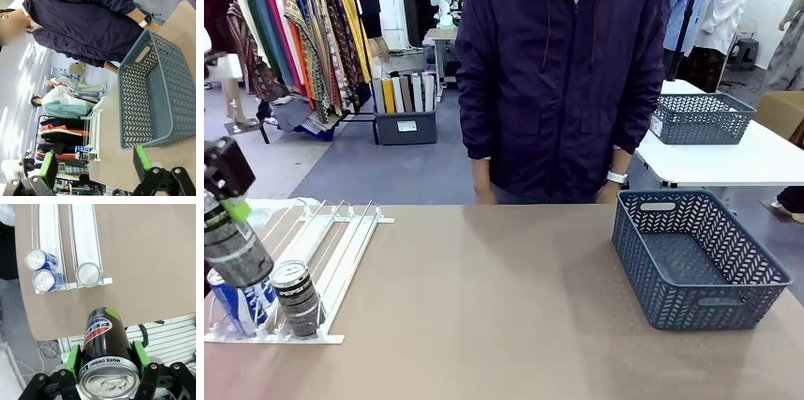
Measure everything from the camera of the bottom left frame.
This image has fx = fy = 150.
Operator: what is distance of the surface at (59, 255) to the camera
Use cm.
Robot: 44.4
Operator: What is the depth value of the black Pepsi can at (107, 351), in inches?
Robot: 4.6
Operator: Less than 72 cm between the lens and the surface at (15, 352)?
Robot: no
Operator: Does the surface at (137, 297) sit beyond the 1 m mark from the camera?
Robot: no
